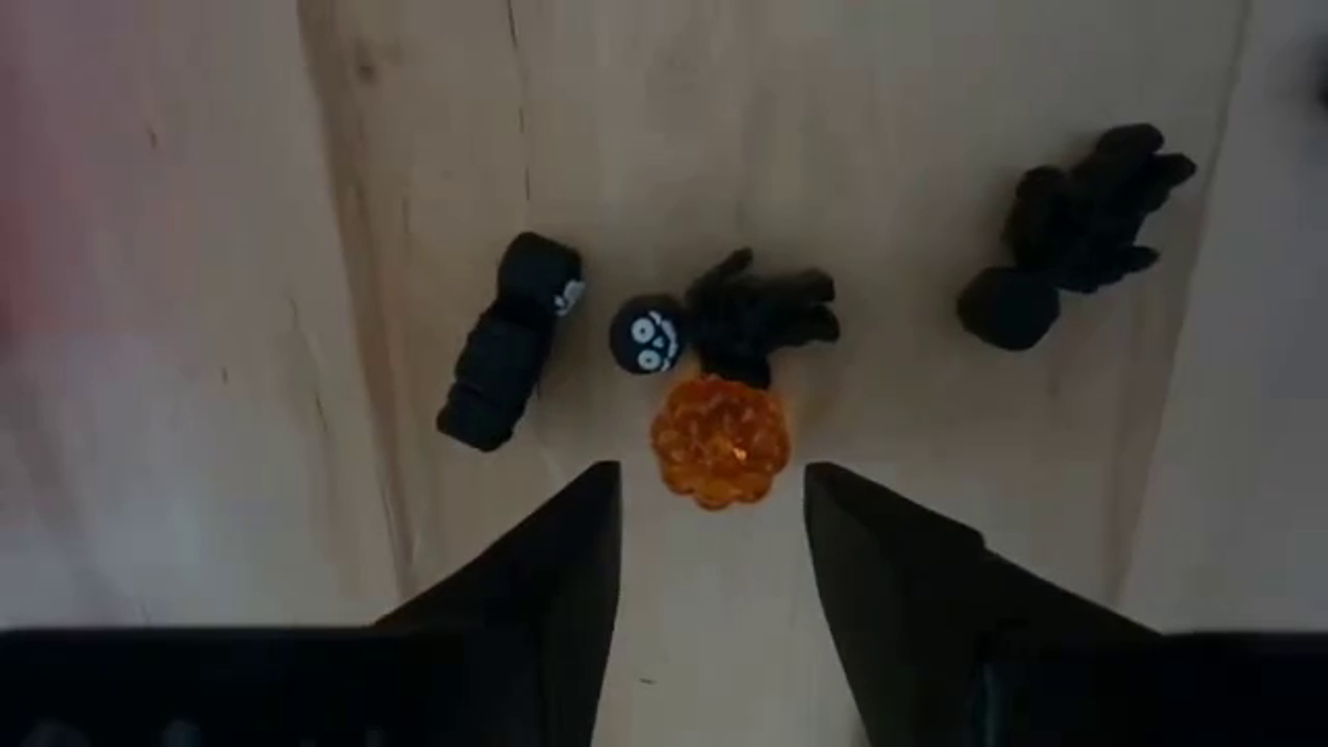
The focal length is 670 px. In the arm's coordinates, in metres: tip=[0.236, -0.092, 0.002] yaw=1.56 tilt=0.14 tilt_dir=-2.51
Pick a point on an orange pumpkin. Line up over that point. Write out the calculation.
Orange pumpkin: at (723, 438)
Going straight down, the gripper lands at: (731, 497)
Offset right in the image ≈ -0.002 m
Offset up in the image ≈ 0.011 m
Image right, in the arm's axes = (cos(yaw), sin(yaw)) = (cos(1.56), sin(1.56)) = (0.011, 1.000)
Image up, in the arm's axes = (-sin(yaw), cos(yaw)) = (-1.000, 0.011)
Move = offset right · image right + offset up · image up = -0.002 · (0.011, 1.000) + 0.011 · (-1.000, 0.011) = (-0.011, -0.002) m
Goal = tip + move = (0.236, -0.092) + (-0.011, -0.002) = (0.225, -0.094) m
Length of the move = √((-0.011)² + (-0.002)²) = 0.011 m
Lined up before the move (within 0.02 m)? 0.011 < 0.02, so yes
